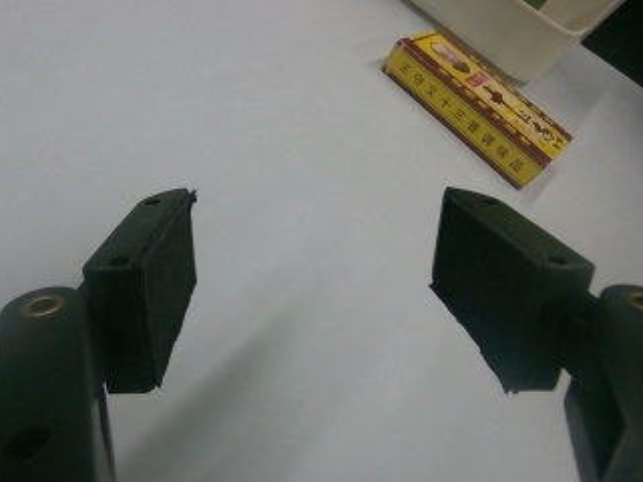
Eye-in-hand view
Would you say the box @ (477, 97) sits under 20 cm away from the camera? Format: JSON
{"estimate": false}
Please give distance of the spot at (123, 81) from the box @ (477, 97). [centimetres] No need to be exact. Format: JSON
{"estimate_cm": 20}
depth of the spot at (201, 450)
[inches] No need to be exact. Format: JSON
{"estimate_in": 5}
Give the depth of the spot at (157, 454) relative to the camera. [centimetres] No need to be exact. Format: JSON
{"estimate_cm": 12}
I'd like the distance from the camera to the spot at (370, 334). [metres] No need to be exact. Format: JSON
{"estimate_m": 0.17}
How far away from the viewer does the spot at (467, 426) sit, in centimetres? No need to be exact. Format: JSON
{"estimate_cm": 17}
